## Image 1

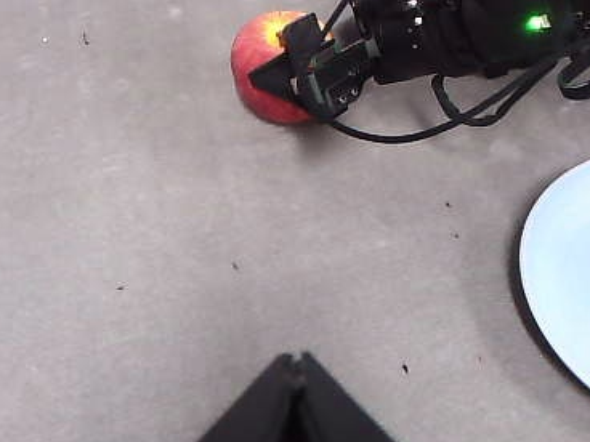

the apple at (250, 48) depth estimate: 49 cm
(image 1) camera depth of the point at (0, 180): 51 cm
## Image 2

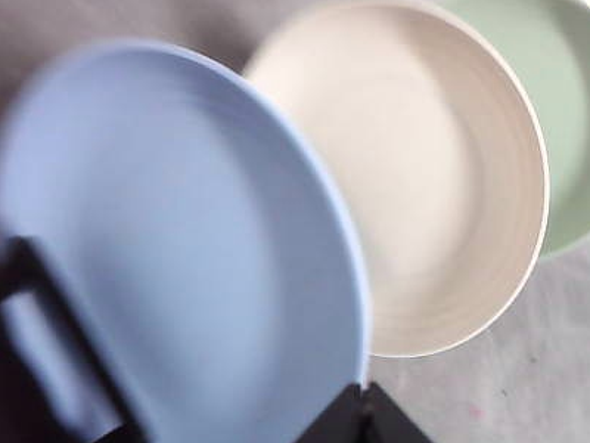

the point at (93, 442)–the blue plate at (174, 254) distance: 9 cm
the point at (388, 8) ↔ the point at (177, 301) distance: 18 cm
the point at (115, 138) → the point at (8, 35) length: 18 cm
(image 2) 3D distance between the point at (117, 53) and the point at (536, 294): 43 cm
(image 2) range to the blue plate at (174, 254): 30 cm
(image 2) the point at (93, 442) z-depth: 31 cm
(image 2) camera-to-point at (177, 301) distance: 31 cm
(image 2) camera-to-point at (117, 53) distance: 26 cm
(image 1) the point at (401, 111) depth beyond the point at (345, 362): 12 cm
